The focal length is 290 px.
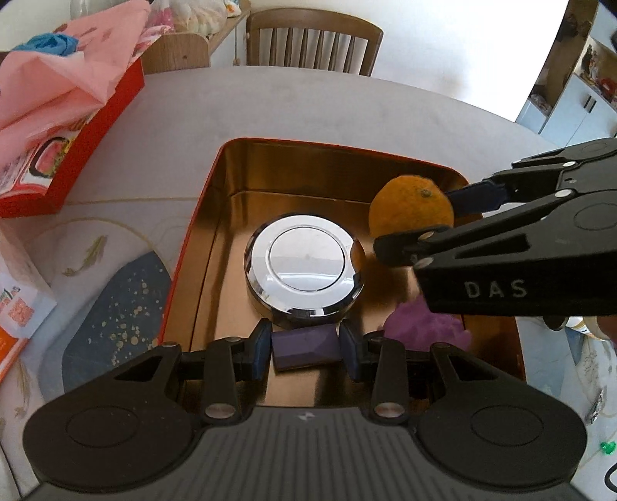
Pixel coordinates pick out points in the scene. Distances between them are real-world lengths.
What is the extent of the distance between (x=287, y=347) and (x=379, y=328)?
0.233ft

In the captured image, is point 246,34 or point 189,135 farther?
point 246,34

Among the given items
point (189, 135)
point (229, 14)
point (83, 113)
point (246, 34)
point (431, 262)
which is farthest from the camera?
point (246, 34)

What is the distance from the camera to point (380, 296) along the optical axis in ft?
0.64

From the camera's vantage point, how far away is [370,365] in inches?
3.91

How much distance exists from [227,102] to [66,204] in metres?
0.23

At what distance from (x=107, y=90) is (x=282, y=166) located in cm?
13.7

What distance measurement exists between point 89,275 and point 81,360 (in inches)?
2.70

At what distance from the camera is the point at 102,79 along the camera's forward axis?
0.400 feet

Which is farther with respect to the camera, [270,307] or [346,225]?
[346,225]

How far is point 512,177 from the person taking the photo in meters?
0.13

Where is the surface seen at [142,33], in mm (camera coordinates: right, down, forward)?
(-183, -253, 213)

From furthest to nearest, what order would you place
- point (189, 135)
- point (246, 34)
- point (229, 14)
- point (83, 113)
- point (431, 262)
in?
point (246, 34) → point (229, 14) → point (189, 135) → point (83, 113) → point (431, 262)

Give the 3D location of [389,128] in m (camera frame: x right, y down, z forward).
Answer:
(0.106, -0.160, 0.325)

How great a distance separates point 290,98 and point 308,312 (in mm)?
303

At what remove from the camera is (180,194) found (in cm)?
23.3

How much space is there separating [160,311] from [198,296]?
1.43 inches

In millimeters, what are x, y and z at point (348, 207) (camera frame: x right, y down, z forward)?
(35, -41, 234)

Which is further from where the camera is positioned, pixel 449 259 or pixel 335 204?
pixel 335 204

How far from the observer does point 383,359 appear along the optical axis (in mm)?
90

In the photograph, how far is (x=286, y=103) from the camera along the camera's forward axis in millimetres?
331

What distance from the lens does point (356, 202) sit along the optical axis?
236mm

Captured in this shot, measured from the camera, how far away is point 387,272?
208 mm
